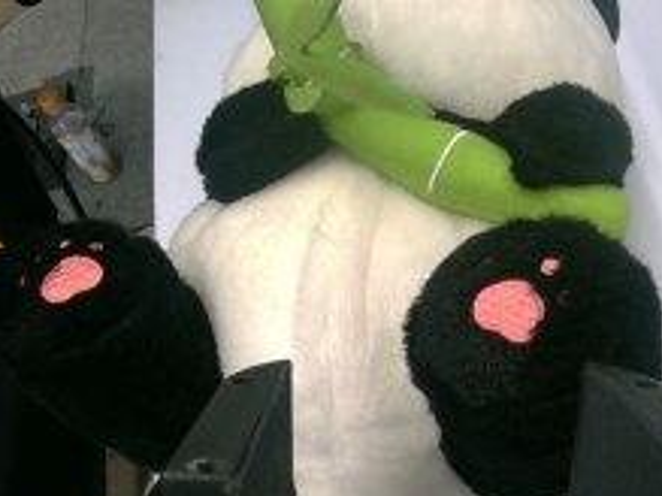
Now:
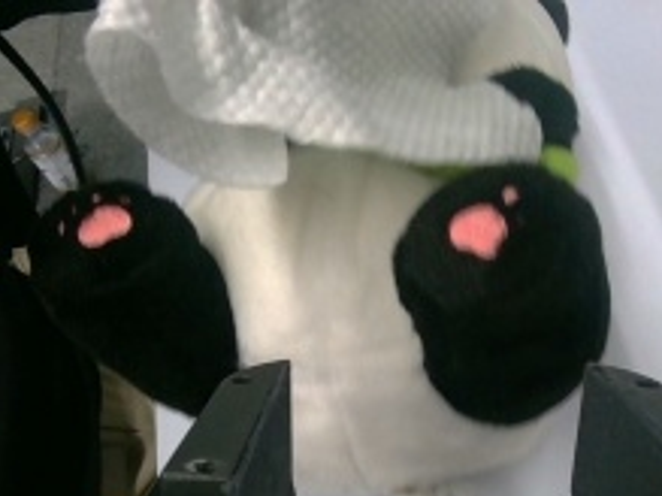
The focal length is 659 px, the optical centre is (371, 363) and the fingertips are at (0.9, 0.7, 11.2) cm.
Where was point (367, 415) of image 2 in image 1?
[375, 493]
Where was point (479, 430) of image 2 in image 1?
out of view
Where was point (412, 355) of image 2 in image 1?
[427, 436]
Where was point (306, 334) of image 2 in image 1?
[306, 403]
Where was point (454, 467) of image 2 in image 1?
out of view
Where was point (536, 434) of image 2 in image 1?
out of view
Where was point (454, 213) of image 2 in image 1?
[481, 288]
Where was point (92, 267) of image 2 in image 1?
[53, 332]
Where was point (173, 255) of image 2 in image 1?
[150, 313]
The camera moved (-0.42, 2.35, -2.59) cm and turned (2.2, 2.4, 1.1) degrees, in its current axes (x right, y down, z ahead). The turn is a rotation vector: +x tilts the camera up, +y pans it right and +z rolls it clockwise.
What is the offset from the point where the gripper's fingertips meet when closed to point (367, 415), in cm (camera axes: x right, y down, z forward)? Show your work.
Match in image 1: (375, 493)
Lens distortion: small
Corrected for the turn = (375, 493) rotated by (-2.2, -2.4, -1.1) degrees = (350, 520)
Parallax in y = 520 − 415 = 105 px
Pixels from centre = 520 − 363 = 157 px
Depth = (focal length × move down − pixels from centre × move ahead) ÷ parallax = (659 × 2.35 − 157 × (-2.59)) ÷ 105 = (1548.65 − (-406.63)) ÷ 105 = 1955.28 ÷ 105 = 18.6 cm
Right of the camera = (x − centre x) × depth ÷ focal length = (367 − 371) × 18.6 ÷ 659 = -0.1 cm
Down from the camera = (y − centre y) × depth ÷ focal length = (415 − 363) × 18.6 ÷ 659 = 1.5 cm
From the fingertips = (right, down, depth) − fingertips = (-0.1, 1.5, 18.6) − (0.9, 0.7, 11.2) = (-1.0, 0.8, 7.4) cm
Is that point where the fingertips would close? no
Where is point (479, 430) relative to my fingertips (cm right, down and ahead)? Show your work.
Match in image 1: out of view, so can't triangulate
Depth by eye ≈ 19.1 cm
Right of the camera = (x − centre x) × depth ÷ focal length = (479 − 371) × 19.1 ÷ 659 = 3.1 cm
Down from the camera = (y − centre y) × depth ÷ focal length = (430 − 363) × 19.1 ÷ 659 = 1.9 cm
From the fingertips = (right, down, depth) − fingertips = (3.1, 1.9, 19.1) − (0.9, 0.7, 11.2) = (2.2, 1.2, 7.9) cm
Is that point where the fingertips would close? no
